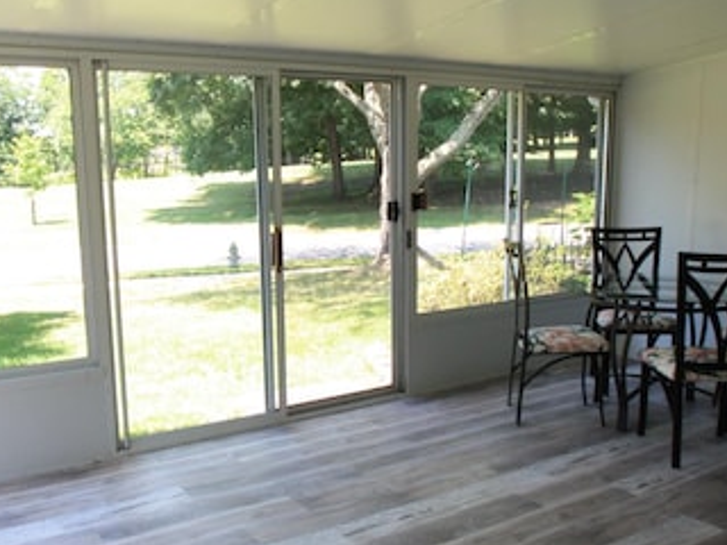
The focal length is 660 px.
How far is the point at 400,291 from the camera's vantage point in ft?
14.1

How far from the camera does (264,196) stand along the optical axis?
3679 mm

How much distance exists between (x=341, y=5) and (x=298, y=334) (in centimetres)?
194

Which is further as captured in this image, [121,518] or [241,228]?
[241,228]

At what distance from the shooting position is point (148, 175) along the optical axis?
3330 millimetres

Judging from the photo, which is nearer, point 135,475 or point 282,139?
point 135,475

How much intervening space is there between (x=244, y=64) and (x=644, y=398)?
9.10 feet

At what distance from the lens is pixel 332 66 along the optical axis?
12.6 ft

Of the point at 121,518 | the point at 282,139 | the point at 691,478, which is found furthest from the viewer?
the point at 282,139

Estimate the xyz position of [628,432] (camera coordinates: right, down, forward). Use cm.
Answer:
(140, 87, 371)

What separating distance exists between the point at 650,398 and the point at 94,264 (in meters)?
3.45

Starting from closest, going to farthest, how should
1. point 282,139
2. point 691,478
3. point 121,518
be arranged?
point 121,518
point 691,478
point 282,139

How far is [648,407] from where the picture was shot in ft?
13.5

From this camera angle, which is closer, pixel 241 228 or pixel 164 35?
pixel 164 35

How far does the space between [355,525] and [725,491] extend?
165 centimetres

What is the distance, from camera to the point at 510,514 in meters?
2.79

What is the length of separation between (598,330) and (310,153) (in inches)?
82.6

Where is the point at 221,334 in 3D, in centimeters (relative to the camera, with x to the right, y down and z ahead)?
(-82, 35, 369)

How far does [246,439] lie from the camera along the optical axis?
360 centimetres

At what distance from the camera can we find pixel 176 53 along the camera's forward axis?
10.9 ft

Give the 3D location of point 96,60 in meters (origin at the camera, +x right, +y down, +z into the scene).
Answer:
(-1.30, -1.02, 3.13)

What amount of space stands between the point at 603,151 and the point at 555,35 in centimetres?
176

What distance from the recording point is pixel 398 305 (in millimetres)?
4326
